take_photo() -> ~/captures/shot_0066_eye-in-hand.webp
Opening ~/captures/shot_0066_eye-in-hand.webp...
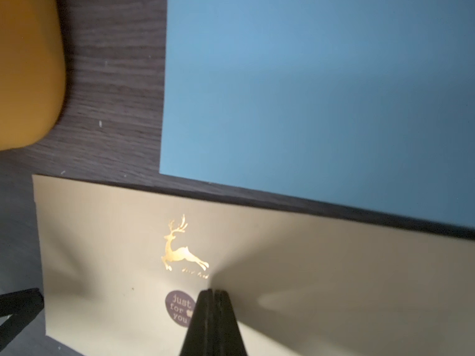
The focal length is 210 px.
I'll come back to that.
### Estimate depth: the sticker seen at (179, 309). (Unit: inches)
4.1 in.

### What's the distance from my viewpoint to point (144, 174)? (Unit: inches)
3.8 in.

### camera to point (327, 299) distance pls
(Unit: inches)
3.2 in.

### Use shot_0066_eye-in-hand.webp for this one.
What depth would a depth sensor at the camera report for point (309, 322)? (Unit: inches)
3.4 in.

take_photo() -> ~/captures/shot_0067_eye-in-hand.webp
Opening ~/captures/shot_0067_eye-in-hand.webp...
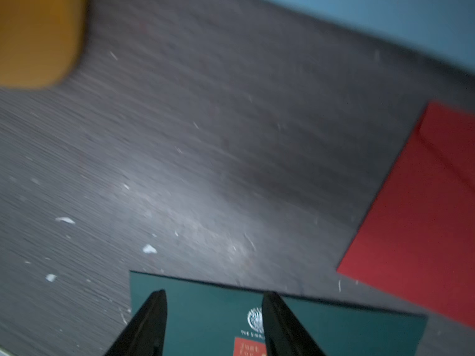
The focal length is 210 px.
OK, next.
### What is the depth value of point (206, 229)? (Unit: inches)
5.9 in.

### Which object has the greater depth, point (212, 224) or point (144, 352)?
Point (212, 224).

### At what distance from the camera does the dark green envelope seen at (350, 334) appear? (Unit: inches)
6.2 in.

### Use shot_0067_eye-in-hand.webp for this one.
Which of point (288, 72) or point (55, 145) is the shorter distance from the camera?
Point (288, 72).

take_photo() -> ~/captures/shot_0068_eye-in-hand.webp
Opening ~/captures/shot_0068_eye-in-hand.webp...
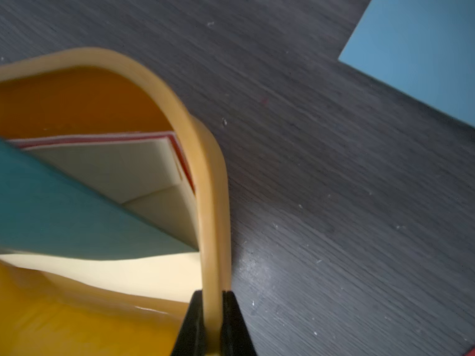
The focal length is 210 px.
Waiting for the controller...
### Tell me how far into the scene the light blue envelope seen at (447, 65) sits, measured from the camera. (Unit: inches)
4.3 in.

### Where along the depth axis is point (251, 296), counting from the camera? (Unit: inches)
5.9 in.

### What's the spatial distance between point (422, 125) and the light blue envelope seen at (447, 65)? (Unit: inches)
1.0 in.

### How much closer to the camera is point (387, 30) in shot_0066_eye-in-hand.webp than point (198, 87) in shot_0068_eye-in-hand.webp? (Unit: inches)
2.7 in.

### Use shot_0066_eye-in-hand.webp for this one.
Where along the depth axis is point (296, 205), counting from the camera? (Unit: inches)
3.2 in.

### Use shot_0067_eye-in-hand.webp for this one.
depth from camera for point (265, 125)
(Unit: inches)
5.2 in.

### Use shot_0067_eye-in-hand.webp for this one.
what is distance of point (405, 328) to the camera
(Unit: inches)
6.0 in.

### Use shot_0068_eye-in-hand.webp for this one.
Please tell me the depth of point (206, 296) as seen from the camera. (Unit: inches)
2.6 in.

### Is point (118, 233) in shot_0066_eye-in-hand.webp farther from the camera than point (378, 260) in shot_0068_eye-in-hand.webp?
No.

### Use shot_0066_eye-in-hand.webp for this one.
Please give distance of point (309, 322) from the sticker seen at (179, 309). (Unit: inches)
2.4 in.

